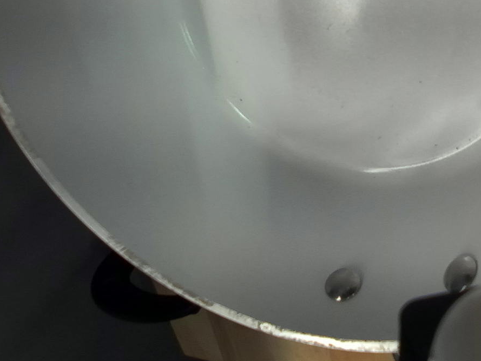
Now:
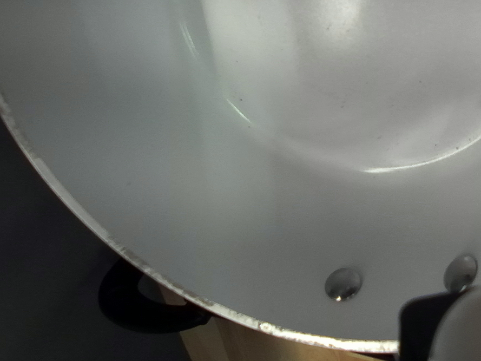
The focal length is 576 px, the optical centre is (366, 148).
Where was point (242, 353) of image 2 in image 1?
[233, 344]
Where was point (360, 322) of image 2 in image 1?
moved
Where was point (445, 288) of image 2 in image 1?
moved
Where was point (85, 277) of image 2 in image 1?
[77, 269]
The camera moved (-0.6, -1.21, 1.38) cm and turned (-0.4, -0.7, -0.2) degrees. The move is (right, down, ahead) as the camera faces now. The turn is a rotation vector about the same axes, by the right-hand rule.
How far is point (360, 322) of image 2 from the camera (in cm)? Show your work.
Same point in image 1: it moved, so can't triangulate
Estimated depth ≈ 19.5 cm
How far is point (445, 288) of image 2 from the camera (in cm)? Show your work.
Same point in image 1: it moved, so can't triangulate
Estimated depth ≈ 19.5 cm
